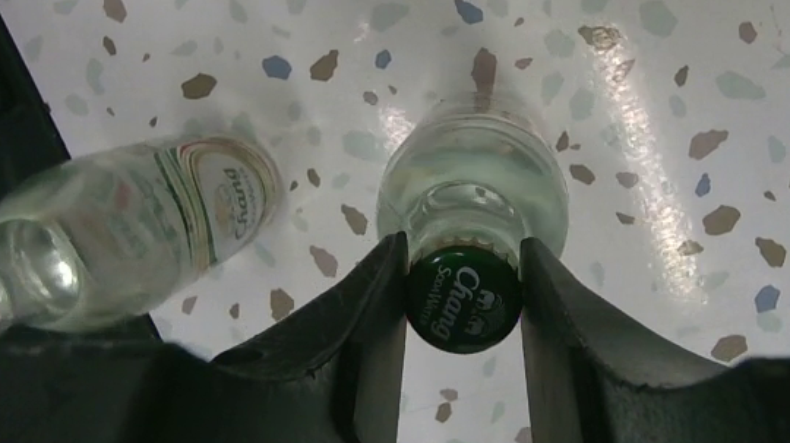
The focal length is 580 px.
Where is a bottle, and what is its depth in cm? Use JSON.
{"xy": [108, 231], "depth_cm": 19.0}
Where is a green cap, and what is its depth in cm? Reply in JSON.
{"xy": [463, 287], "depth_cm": 12.2}
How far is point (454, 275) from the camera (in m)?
0.121
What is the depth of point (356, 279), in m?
0.112
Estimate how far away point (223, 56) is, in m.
0.301
